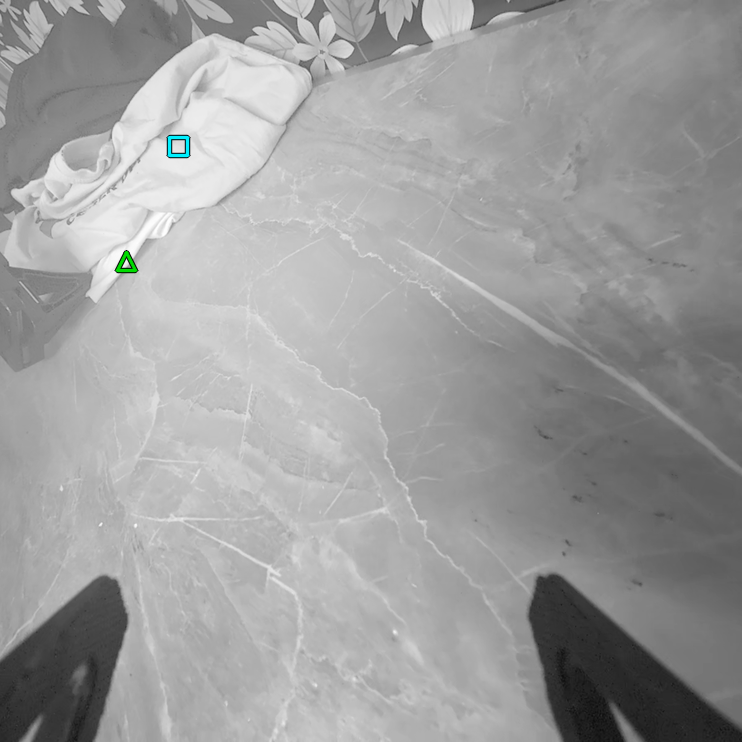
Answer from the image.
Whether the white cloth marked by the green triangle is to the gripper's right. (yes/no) No.
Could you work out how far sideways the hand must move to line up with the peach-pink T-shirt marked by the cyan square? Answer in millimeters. Around 132 millimeters left.
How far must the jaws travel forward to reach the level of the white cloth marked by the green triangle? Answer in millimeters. 352 millimeters ahead.
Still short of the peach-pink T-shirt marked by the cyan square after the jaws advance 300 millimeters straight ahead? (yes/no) Yes.
